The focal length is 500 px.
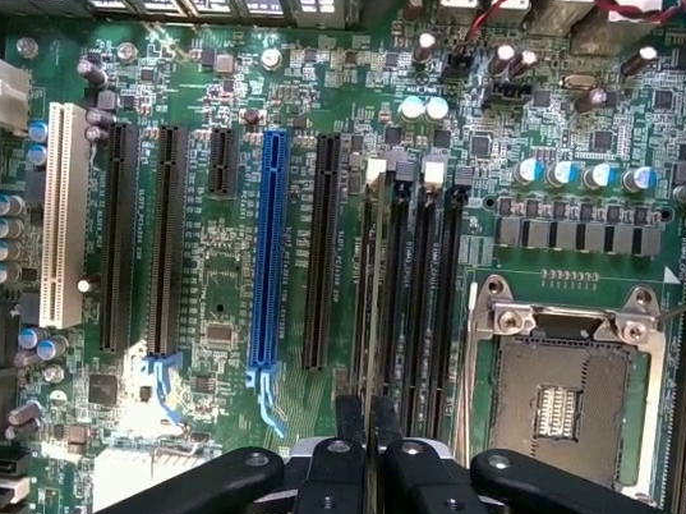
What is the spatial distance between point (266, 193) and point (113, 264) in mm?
66

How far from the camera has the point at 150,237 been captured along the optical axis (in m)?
0.199

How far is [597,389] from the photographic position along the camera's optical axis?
7.67 inches

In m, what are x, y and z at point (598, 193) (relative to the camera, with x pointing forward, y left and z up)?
(0.195, -0.097, 0.024)

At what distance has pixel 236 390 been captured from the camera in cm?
19.9

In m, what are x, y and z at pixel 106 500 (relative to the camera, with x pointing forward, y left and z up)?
(0.194, 0.095, -0.098)

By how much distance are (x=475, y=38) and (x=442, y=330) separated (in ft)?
0.365

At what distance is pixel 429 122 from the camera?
195 millimetres

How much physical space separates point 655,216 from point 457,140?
0.264ft

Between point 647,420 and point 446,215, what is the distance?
0.111 metres

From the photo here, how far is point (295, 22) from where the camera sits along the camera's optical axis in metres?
0.194

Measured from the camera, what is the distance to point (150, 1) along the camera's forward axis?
18.5 centimetres

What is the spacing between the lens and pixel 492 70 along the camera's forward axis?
193 millimetres

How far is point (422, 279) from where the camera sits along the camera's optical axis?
0.194m

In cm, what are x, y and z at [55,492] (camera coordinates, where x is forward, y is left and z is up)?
(20.1, 12.0, -9.9)

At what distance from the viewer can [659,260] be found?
195 mm

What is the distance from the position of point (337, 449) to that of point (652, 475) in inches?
6.10

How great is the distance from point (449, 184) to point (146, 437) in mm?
159
